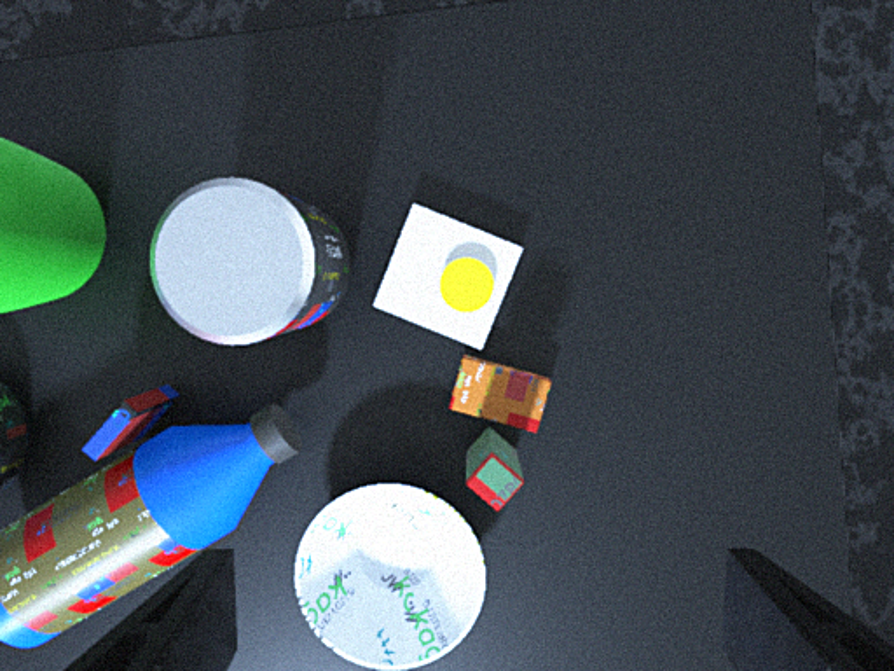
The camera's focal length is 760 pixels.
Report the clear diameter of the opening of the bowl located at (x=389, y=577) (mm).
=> 101 millimetres
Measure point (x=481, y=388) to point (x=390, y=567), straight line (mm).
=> 122 millimetres
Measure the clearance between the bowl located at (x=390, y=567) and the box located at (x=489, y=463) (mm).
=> 22 millimetres
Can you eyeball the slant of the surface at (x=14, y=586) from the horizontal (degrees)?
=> 6°
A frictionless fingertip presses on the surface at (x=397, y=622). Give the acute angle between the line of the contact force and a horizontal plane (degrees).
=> 41°
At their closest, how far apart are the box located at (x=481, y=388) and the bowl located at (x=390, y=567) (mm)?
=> 49 millimetres
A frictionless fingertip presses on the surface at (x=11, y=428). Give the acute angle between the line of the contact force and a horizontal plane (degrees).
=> 0°
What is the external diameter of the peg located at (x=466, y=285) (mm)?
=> 31 millimetres
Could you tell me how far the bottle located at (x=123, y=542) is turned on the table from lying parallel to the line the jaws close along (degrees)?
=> 31°
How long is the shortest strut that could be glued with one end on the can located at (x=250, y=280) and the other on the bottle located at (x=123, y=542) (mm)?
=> 40 millimetres
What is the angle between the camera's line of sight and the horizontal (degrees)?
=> 85°
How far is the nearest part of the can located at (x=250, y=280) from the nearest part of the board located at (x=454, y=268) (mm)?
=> 19 millimetres
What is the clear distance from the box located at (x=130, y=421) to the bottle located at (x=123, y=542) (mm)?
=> 5 millimetres
